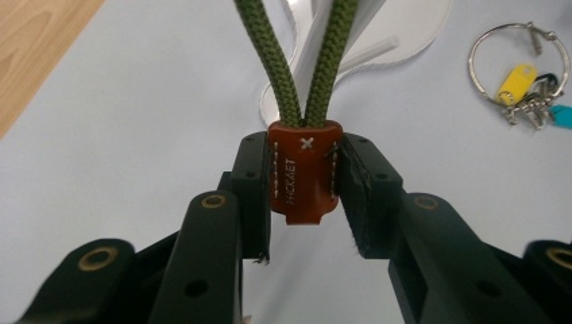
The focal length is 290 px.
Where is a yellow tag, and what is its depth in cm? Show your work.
Location: (521, 77)
Edge pixels: (504, 103), (530, 65)
Apparent span = √((530 - 504)² + (103 - 65)²) = 46 px
Physical span ≈ 4.8 cm
Distance = focal length × physical span / apparent span = 290 × 4.8 / 46 = 30.3 cm
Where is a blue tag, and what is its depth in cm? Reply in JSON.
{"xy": [563, 123], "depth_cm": 29.9}
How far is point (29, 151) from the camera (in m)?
0.245
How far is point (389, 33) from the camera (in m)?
0.271
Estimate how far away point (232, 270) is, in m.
0.055
